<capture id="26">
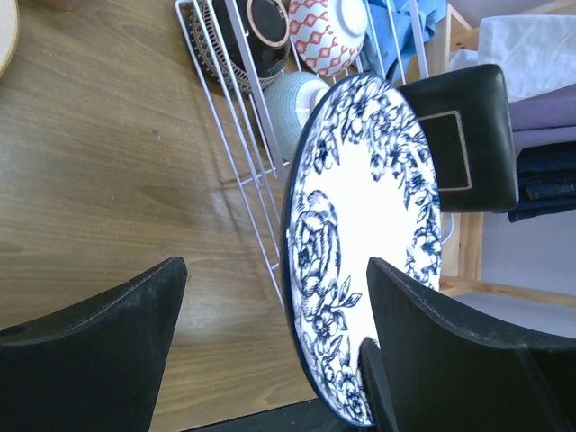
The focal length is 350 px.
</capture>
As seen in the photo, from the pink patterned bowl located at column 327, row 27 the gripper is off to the left.
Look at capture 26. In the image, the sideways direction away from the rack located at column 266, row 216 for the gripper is right.
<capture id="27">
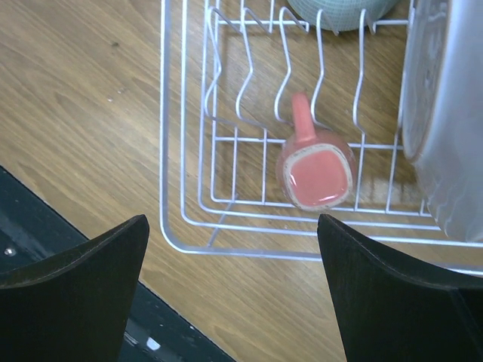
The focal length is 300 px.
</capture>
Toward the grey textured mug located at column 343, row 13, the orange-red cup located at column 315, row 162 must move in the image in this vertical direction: up.
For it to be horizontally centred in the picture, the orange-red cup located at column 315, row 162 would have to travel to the left.
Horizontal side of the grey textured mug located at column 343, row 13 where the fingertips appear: left
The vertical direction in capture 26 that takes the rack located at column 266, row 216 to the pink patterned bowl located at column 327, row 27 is up.
